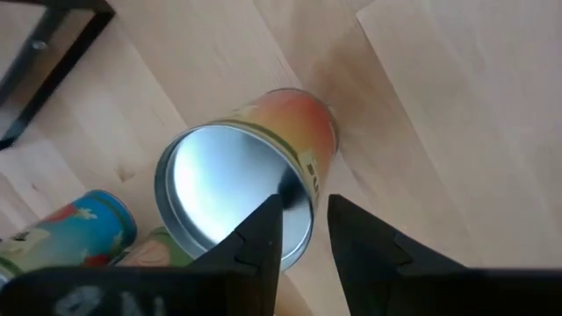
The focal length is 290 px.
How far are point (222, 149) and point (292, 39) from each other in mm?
100

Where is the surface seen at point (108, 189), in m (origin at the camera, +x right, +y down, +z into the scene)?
(-0.163, 0.030, 0.266)

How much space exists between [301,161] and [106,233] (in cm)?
22.2

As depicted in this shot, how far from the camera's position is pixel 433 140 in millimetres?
175

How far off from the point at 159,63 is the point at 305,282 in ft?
0.687

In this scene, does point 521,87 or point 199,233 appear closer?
point 199,233

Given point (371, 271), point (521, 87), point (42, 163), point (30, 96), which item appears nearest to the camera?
point (371, 271)

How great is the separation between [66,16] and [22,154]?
187mm

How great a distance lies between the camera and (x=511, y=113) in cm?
15.9

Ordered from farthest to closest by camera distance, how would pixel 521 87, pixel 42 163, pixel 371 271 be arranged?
pixel 42 163
pixel 521 87
pixel 371 271

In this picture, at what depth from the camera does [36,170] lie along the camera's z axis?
0.934ft

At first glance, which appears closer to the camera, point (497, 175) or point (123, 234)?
point (497, 175)

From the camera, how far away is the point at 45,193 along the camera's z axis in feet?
0.965

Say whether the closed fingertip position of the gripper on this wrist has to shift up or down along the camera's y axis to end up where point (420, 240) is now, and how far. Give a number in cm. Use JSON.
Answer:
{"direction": "down", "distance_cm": 4.1}

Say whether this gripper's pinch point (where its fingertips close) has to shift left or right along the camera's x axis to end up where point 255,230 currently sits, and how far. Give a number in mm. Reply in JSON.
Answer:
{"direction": "left", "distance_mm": 17}

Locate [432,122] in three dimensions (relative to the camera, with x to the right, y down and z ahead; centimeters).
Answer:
(9.2, -2.1, 17.1)

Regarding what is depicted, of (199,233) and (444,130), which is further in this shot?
(444,130)

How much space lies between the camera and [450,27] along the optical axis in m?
0.153

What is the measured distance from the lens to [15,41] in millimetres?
178

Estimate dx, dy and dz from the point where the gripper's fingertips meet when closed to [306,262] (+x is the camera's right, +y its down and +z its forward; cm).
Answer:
(1.0, 6.8, 12.4)

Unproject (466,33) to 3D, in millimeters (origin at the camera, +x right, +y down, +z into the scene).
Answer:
(100, -67, 151)

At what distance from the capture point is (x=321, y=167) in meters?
0.127

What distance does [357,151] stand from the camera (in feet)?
0.624

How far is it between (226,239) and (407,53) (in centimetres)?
15.1

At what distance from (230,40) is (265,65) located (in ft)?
0.094

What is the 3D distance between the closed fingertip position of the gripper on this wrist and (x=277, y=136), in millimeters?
29

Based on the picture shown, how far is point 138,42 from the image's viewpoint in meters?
0.204
